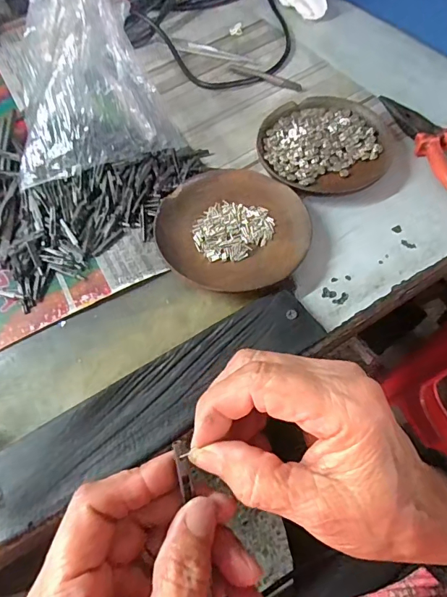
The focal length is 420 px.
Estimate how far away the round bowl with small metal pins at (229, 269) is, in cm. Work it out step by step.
Opposite edges: (153, 230), (311, 230)
Physical span ≈ 12.2 cm
Span in the image = 311 - 153 = 158 px
Depth = focal length · physical span / span in the image = 420 · 12.2 / 158 = 32.4 cm
